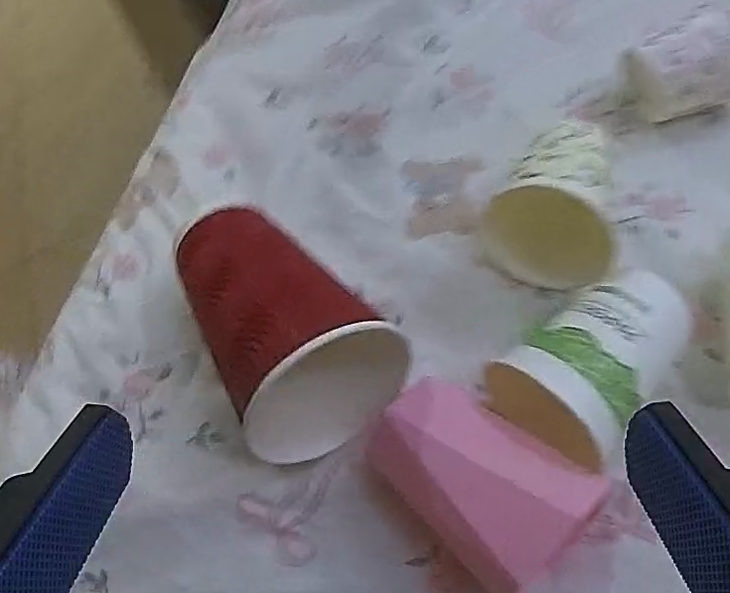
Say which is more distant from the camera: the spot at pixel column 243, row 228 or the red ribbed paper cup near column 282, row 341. The spot at pixel column 243, row 228.
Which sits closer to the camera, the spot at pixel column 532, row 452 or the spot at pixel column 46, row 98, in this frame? The spot at pixel column 532, row 452.
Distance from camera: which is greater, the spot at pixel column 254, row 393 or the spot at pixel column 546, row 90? The spot at pixel column 546, row 90.
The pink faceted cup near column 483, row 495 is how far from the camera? About 0.226 m.
